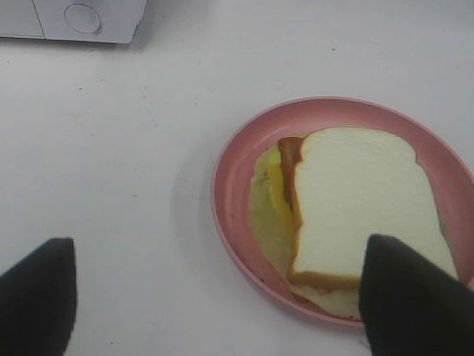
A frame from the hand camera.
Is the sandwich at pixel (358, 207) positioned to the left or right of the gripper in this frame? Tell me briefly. Right, judging by the image.
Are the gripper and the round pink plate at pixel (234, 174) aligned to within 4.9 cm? no
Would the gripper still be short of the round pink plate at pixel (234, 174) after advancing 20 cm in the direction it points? yes
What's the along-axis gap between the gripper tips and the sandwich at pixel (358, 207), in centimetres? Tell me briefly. 21.4 cm forward.
